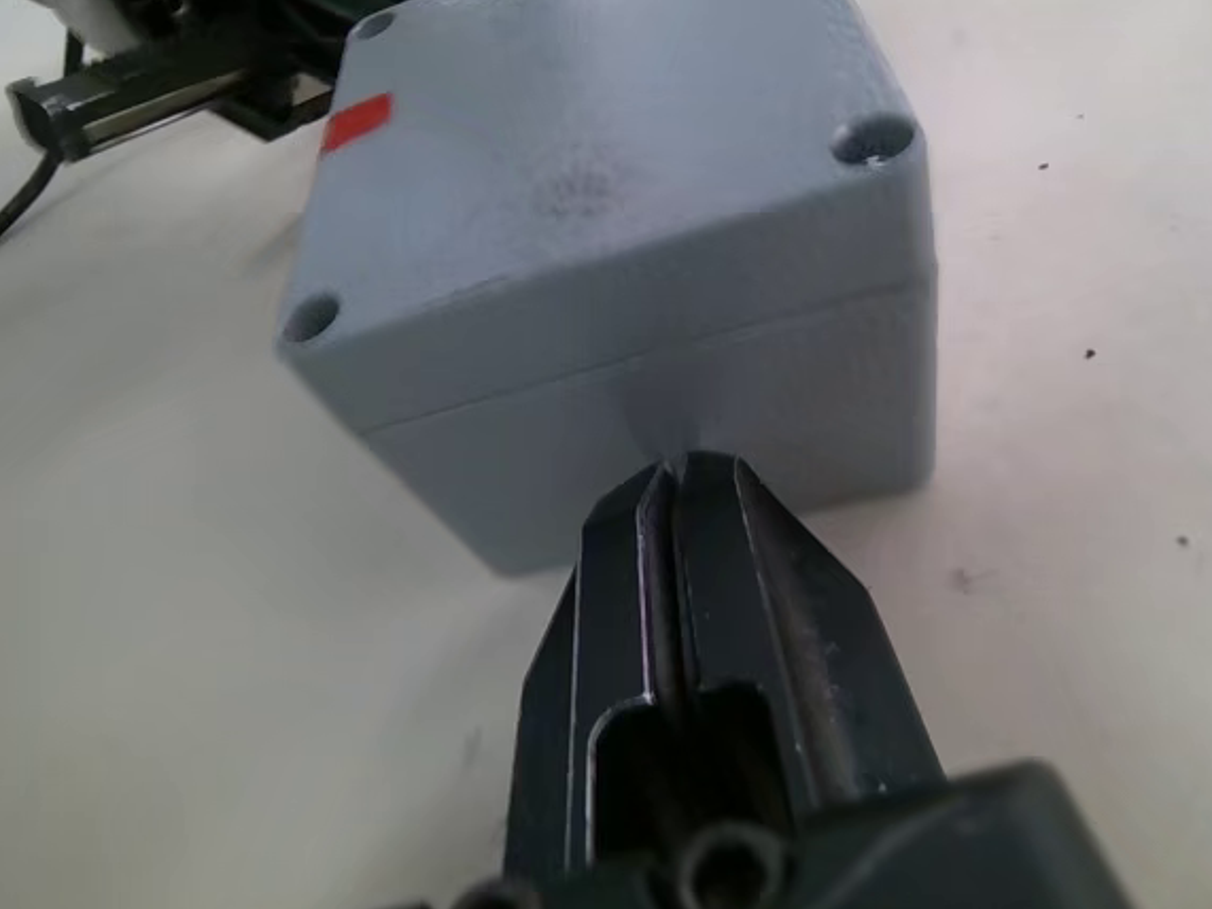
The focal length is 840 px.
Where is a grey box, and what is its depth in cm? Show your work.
Location: (627, 238)
Edges: (284, 310), (926, 174)
Size in the image = √((926 − 284)² + (310 − 174)²) = 656 px
Physical size ≈ 6.5 cm
Depth = focal length × physical size ÷ size in the image = 840 × 6.5 ÷ 656 = 8.3 cm
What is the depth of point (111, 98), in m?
0.149
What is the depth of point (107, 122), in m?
0.149
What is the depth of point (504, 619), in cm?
12.1
